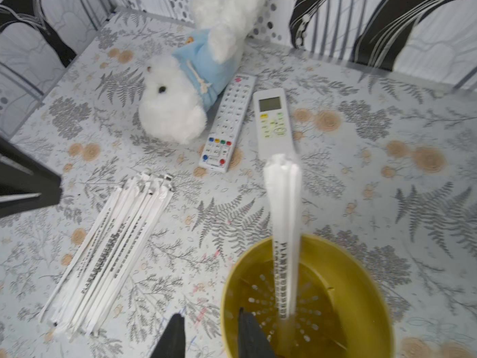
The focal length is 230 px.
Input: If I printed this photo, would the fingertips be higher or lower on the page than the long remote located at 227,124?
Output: In the photo, the fingertips appear lower than the long remote located at 227,124.
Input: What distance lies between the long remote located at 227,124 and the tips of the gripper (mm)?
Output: 339 millimeters in a straight line.
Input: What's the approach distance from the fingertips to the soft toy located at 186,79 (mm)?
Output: Around 322 millimeters to go.
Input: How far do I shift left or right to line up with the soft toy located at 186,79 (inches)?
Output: Maybe 1.6 inches left.
